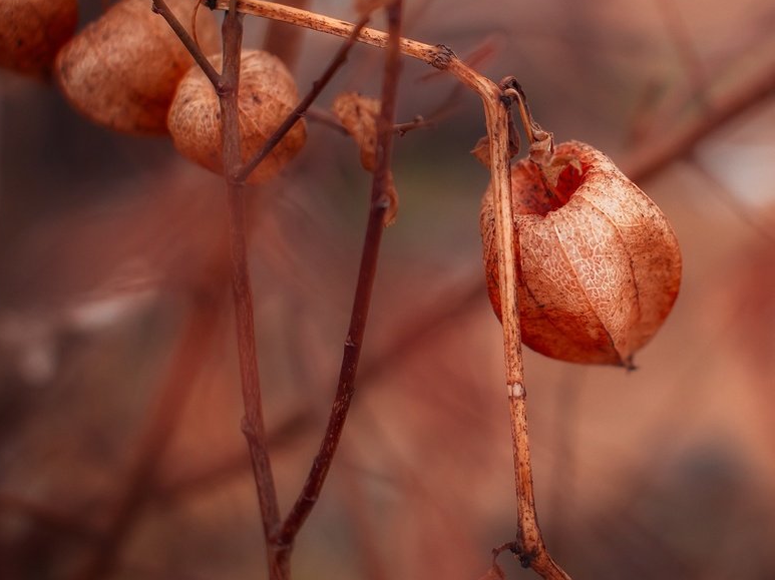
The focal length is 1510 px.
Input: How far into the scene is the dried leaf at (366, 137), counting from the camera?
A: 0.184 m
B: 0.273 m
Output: B
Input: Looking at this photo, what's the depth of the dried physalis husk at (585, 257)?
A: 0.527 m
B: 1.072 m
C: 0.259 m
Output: C
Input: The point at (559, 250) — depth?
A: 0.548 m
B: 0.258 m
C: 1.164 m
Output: B
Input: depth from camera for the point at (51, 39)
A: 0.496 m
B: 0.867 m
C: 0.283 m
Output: C
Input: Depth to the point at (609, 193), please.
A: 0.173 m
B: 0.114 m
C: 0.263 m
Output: C
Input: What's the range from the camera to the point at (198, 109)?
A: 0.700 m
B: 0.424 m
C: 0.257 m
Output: C
